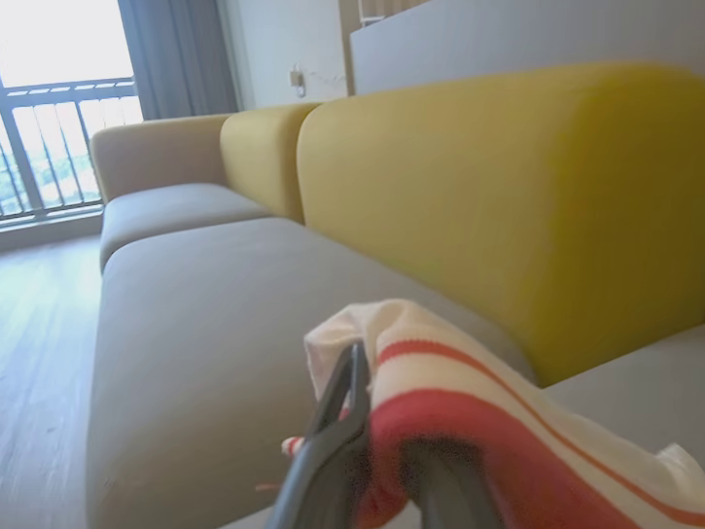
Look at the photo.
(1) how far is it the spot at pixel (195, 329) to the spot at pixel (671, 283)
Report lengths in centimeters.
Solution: Approximately 70.6 centimeters.
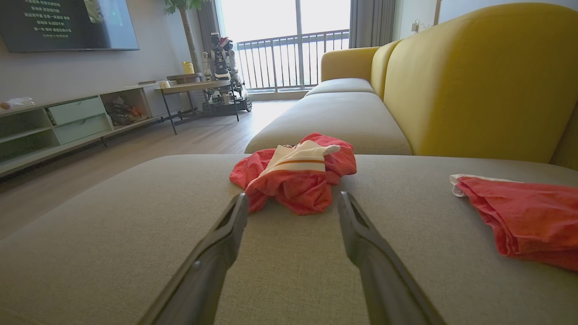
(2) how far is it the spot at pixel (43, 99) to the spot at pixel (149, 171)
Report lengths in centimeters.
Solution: Approximately 248.2 centimeters.
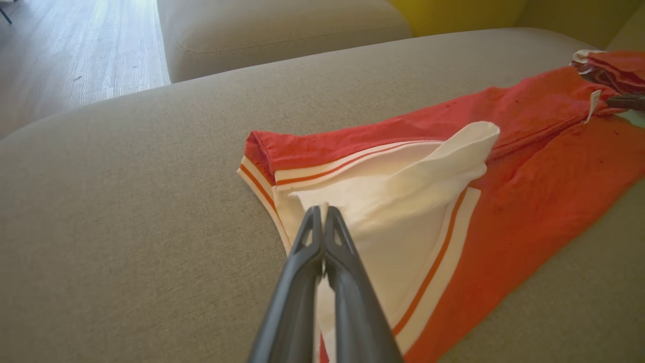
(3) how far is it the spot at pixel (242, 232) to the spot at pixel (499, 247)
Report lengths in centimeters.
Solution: Approximately 17.8 centimeters.
